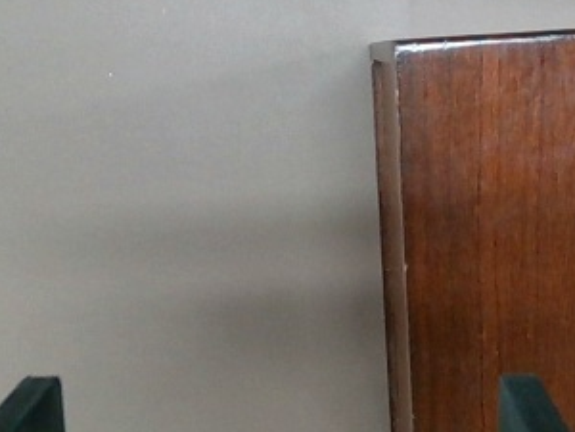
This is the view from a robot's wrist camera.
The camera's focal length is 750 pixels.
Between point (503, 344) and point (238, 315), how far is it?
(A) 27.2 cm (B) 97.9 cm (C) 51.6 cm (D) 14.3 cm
(A) 27.2 cm
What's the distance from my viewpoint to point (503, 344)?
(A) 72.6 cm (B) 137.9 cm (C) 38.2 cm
(C) 38.2 cm
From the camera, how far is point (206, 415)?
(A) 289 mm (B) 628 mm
(B) 628 mm
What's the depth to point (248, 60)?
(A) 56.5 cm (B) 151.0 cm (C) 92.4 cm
(A) 56.5 cm
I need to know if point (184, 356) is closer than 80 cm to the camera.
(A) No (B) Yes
(B) Yes
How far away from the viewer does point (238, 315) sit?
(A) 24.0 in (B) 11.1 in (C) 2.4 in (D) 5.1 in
(A) 24.0 in
